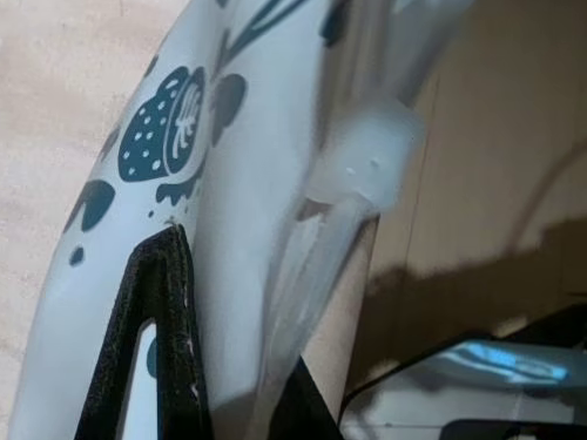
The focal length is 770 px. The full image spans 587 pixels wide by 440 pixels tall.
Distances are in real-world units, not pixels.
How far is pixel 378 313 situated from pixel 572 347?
293mm

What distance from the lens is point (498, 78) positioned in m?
1.226

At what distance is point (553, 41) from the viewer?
1.273 metres

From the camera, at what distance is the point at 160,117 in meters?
0.146

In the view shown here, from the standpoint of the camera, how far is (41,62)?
0.242 meters

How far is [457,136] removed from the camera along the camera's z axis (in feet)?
3.846

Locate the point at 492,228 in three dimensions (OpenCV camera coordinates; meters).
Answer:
(0.261, 0.014, 1.124)

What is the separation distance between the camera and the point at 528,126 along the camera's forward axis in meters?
1.203

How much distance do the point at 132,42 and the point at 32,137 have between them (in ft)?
0.155

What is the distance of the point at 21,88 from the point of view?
0.237 meters

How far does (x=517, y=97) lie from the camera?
3.999 feet

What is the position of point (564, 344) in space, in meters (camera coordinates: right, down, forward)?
(0.253, 0.122, 0.799)

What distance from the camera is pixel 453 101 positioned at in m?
1.197

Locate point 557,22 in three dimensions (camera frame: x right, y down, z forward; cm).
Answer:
(38.4, -29.4, 128.8)
